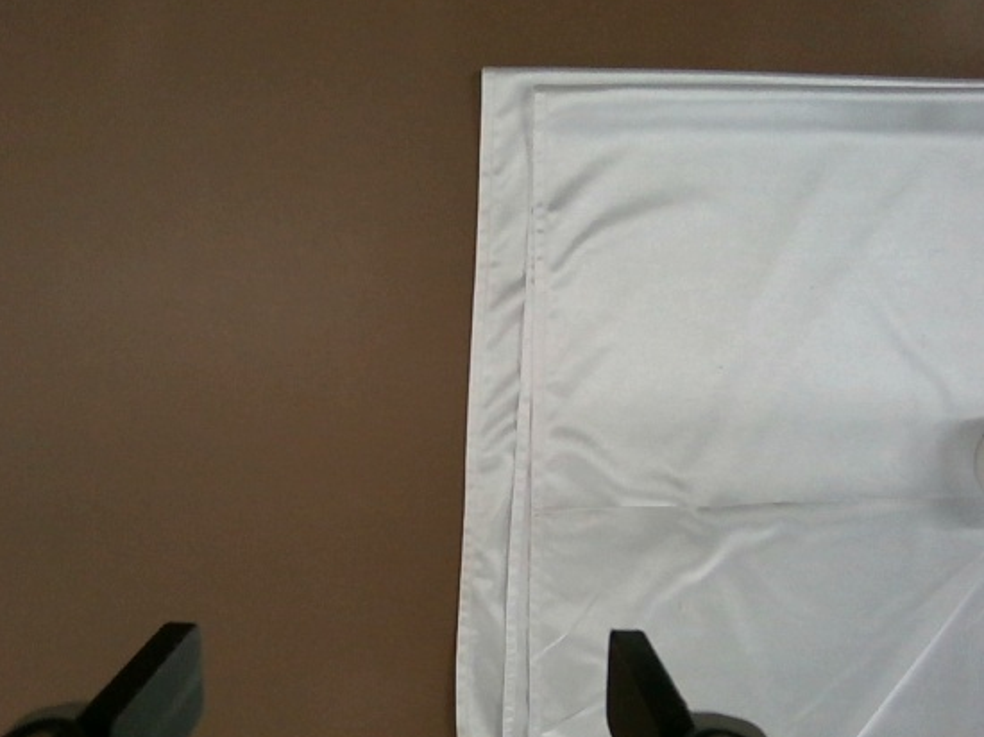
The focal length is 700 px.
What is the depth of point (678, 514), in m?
0.60
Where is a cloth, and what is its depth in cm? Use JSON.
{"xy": [743, 347], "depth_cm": 59.0}
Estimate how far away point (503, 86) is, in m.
0.57
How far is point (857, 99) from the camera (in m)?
0.57
